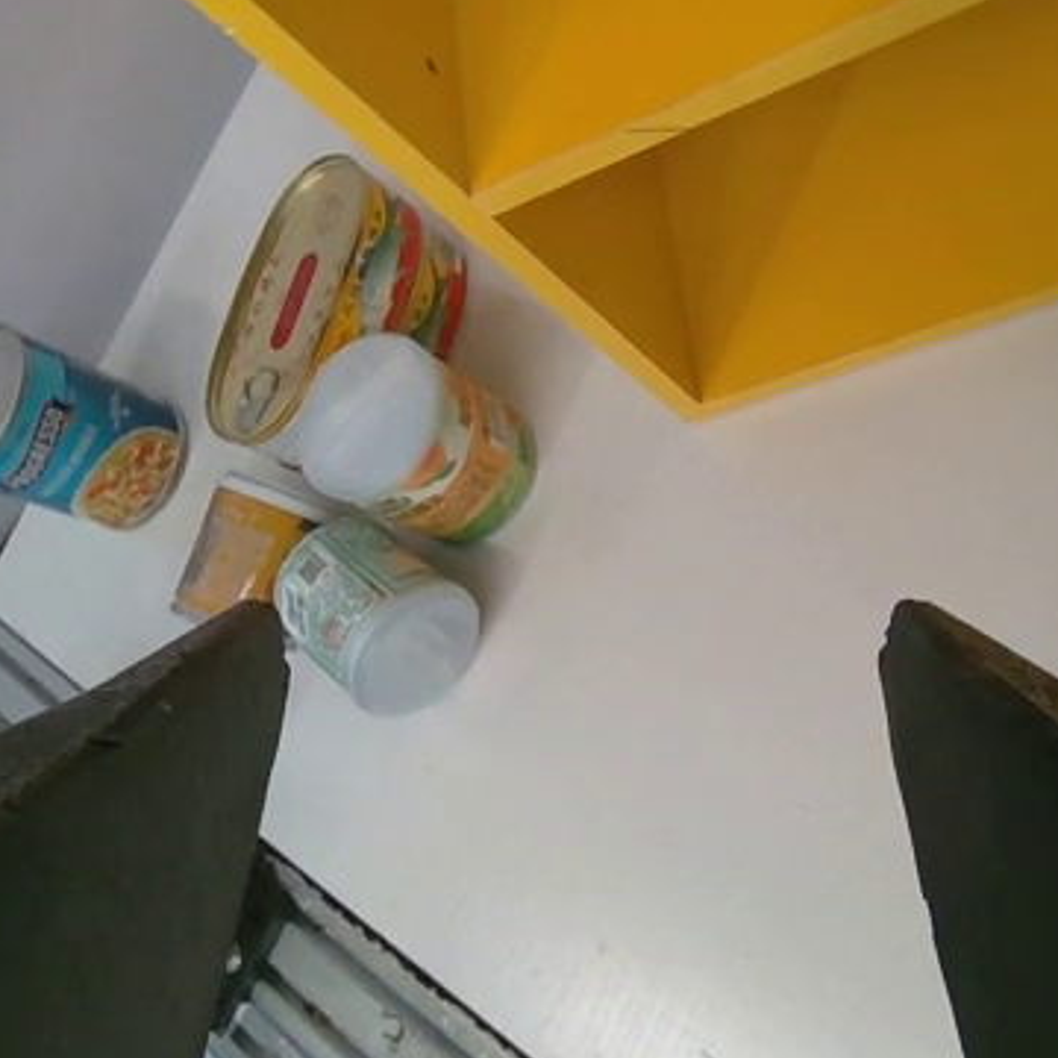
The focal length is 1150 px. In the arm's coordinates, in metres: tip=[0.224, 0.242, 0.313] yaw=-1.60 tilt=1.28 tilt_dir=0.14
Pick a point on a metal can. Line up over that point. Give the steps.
Metal can: pixel (345, 265)
Going straight down, the gripper lands at: (1002, 795)
Error right in the picture ≈ -0.251 m
Error up in the picture ≈ 0.243 m
Picture right, in the arm's axes = (cos(yaw), sin(yaw)) = (cos(-1.60), sin(-1.60)) = (-0.029, -1.000)
Picture up, in the arm's axes = (-sin(yaw), cos(yaw)) = (1.000, -0.029)
Move = error right · picture right + error up · picture up = -0.251 · (-0.029, -1.000) + 0.243 · (1.000, -0.029) = (0.250, 0.244) m
New position = tip + move = (0.224, 0.242) + (0.250, 0.244) = (0.474, 0.486) m
Distance to move = √(0.250² + 0.244²) = 0.349 m
Lined up before moving (within 0.02 m)? 0.349 ≥ 0.02, so no
